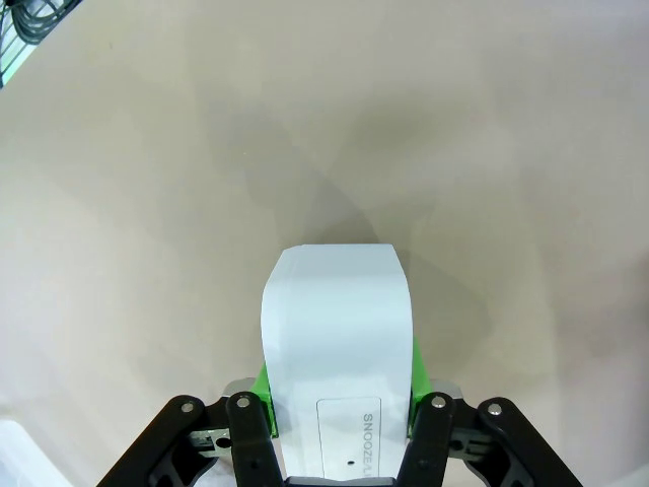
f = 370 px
range delta the surface at x=631, y=179 minus the plain white rounded plastic clock at x=339, y=344	4.1 cm.
range delta the surface at x=159, y=346 minus the surface at x=576, y=301	4.1 cm.
range delta the surface at x=274, y=168 minus the surface at x=384, y=447	5.3 cm.
the surface at x=495, y=182 depth (from camera)	15.5 cm.
dist the plain white rounded plastic clock at x=339, y=344 to the surface at x=384, y=447	4.5 cm.
the surface at x=177, y=177 camera range	17.3 cm.
Distance (the surface at x=159, y=346, the surface at x=576, y=301)	24.4 cm.
the surface at x=177, y=177–the surface at x=495, y=182 distance	15.3 cm.
